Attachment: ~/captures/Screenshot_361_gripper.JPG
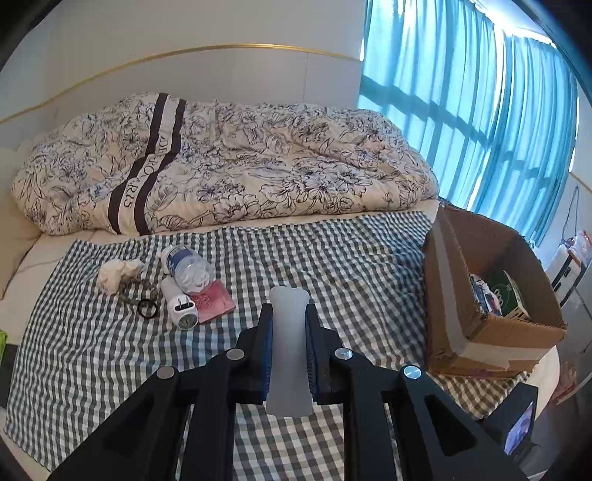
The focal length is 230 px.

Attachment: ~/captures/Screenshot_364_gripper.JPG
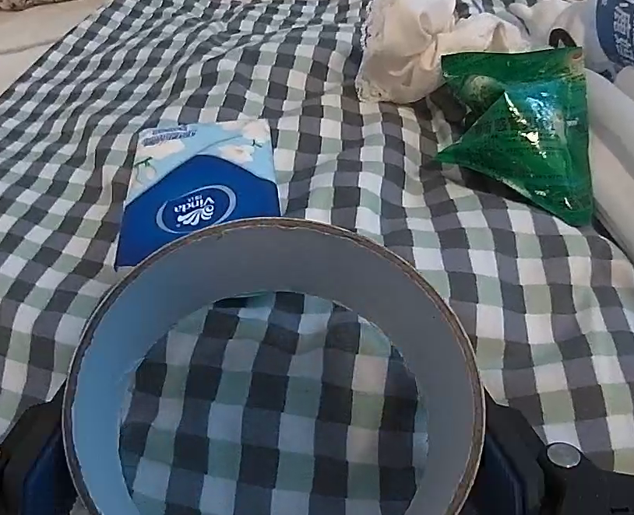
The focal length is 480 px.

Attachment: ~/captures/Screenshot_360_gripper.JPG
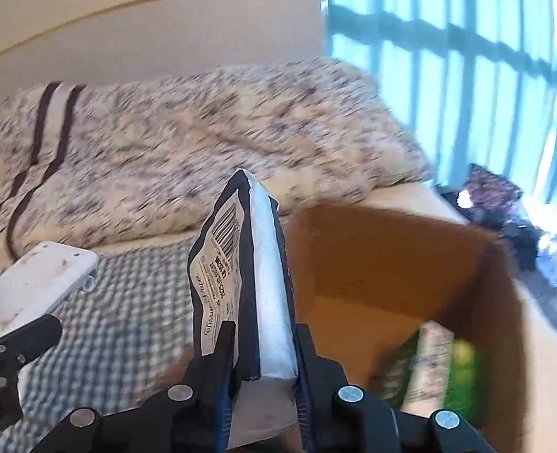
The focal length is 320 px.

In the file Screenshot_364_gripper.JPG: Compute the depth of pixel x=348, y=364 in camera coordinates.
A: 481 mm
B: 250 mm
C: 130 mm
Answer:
C
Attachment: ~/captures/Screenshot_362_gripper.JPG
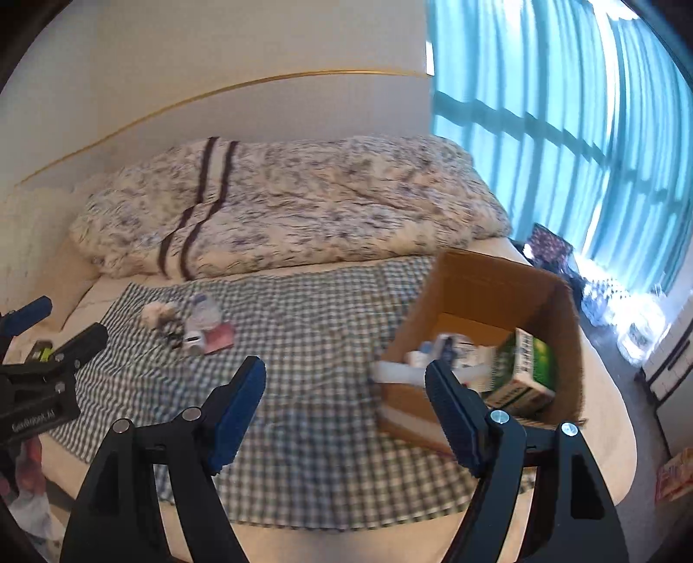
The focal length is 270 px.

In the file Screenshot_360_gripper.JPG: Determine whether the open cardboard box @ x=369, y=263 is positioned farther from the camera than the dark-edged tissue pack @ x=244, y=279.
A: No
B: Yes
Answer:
B
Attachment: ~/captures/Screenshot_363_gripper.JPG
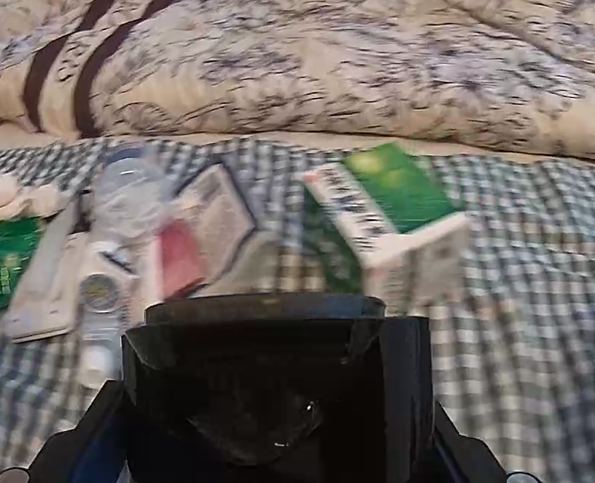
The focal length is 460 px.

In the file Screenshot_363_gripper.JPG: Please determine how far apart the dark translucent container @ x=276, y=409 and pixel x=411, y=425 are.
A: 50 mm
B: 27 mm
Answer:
B
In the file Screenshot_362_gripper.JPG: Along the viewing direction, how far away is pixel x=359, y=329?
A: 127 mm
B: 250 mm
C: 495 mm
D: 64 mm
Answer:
C
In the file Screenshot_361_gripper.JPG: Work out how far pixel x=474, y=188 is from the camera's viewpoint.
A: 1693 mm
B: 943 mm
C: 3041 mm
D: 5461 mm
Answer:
A
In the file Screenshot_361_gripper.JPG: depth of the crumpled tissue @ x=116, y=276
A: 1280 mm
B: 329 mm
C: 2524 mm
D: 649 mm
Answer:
B
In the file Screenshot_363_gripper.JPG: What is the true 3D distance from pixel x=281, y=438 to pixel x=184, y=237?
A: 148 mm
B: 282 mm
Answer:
B
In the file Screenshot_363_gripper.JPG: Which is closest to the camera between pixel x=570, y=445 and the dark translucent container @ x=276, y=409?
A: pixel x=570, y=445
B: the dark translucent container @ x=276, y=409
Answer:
B
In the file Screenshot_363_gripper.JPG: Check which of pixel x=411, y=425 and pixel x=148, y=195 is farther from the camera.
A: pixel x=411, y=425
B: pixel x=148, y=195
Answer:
B
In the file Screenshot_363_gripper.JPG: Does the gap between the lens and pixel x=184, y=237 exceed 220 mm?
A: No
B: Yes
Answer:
B
